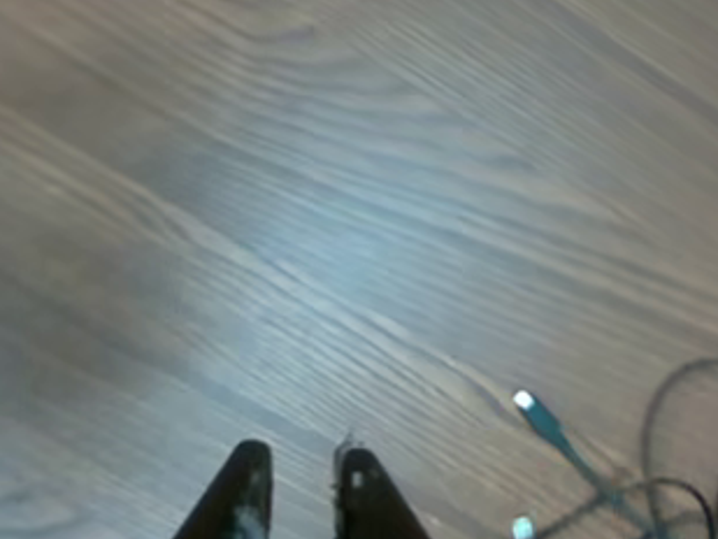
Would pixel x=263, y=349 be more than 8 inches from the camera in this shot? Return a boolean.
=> true
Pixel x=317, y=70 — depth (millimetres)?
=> 405 millimetres
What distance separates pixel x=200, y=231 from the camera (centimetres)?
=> 39 centimetres
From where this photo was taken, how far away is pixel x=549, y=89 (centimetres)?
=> 44 centimetres
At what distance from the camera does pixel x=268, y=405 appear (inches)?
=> 16 inches
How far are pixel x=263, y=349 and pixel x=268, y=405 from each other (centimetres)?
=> 3 centimetres
